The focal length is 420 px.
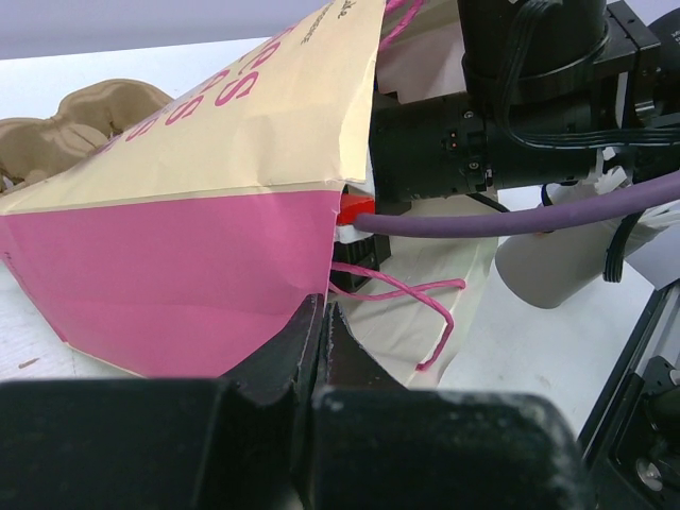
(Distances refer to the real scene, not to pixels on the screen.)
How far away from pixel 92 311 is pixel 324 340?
0.678ft

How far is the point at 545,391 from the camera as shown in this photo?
17.49 inches

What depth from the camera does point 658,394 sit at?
472 millimetres

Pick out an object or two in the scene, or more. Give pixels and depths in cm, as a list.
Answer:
- pink-and-cream paper bag (182,255): 17.7 cm

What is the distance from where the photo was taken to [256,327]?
17.2 centimetres

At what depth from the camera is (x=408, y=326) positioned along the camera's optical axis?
0.776 ft

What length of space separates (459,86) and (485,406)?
0.835 feet

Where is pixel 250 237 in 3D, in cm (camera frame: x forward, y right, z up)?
(15.1, -3.2, 0.8)

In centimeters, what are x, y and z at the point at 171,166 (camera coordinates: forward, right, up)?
(17.2, -6.9, 3.9)

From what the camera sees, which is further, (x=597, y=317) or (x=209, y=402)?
(x=597, y=317)

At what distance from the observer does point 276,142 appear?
14.3cm

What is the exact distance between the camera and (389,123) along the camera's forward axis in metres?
0.223

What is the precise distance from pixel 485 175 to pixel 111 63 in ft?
1.667

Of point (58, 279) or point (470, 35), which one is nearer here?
point (470, 35)

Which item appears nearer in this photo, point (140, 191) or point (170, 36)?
point (140, 191)

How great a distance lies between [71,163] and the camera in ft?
1.149

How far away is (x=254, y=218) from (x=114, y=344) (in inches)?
6.64

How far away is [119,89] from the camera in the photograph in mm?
409
